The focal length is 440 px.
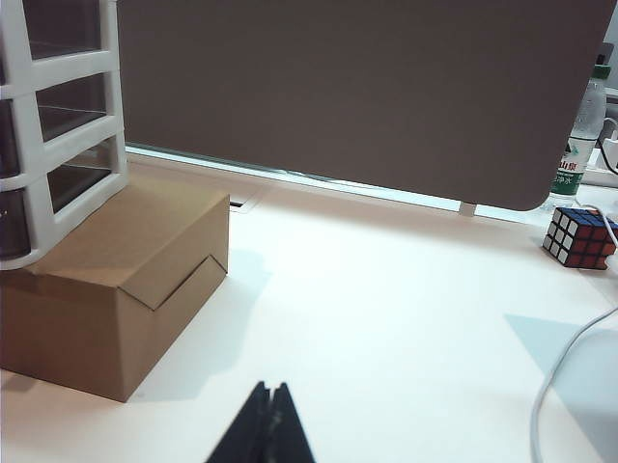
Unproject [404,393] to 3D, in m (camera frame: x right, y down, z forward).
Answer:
(0.069, 0.125, 0.339)

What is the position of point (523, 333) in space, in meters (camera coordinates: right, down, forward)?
(0.203, 0.100, 0.429)

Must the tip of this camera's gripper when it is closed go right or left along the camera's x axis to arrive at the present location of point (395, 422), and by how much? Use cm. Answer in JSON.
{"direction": "right", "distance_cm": 6.6}

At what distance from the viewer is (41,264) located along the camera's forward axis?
270mm

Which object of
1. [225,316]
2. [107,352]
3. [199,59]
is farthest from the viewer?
[199,59]

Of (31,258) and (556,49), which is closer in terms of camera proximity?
(31,258)

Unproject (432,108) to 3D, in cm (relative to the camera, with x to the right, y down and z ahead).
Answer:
(16.4, -17.0, 61.5)

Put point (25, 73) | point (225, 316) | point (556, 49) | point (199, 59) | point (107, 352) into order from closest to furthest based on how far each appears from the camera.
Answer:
point (25, 73)
point (107, 352)
point (225, 316)
point (556, 49)
point (199, 59)

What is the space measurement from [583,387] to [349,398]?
0.669 ft

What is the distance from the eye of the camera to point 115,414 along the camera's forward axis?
290 millimetres

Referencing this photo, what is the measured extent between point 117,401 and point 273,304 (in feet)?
0.53

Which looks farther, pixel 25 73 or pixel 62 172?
pixel 62 172

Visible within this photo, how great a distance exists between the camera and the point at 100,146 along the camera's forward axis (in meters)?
0.35

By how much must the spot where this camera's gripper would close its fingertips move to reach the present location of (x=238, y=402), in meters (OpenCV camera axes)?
(-0.045, 0.085, 0.216)

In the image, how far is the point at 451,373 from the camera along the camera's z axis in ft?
1.19

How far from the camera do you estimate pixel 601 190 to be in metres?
0.89

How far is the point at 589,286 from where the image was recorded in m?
0.53

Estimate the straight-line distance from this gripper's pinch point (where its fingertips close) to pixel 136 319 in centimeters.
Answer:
22.2

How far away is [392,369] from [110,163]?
29.1cm

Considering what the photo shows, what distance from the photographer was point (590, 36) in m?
0.54

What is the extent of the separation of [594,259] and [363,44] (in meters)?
0.41

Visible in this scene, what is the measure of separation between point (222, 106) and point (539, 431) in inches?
22.81

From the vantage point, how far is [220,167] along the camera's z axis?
0.74 m

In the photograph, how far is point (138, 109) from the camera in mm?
712

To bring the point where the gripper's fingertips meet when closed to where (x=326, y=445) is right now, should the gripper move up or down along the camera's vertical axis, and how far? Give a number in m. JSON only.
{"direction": "down", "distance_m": 0.104}

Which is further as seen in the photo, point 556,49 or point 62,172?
point 556,49

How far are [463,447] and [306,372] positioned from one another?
122mm
